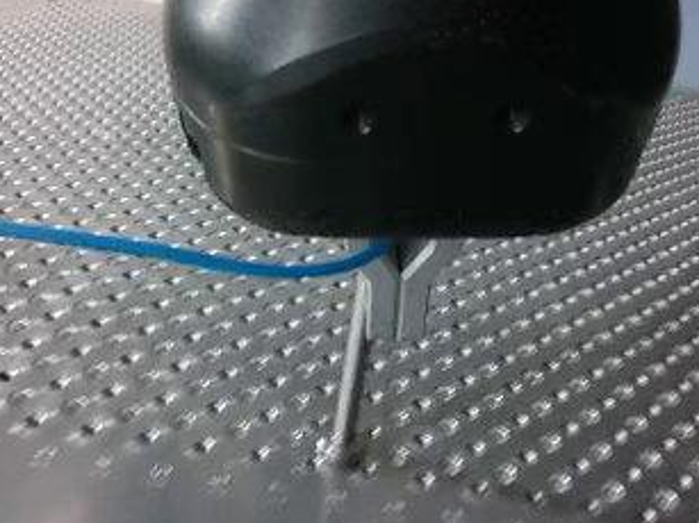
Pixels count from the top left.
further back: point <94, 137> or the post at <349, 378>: Point <94, 137>.
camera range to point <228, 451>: 24.7 cm.
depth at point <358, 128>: 8.0 cm.
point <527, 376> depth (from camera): 31.0 cm.
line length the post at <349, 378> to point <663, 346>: 18.6 cm.
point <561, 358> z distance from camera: 32.2 cm.
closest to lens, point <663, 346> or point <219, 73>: Point <219, 73>.
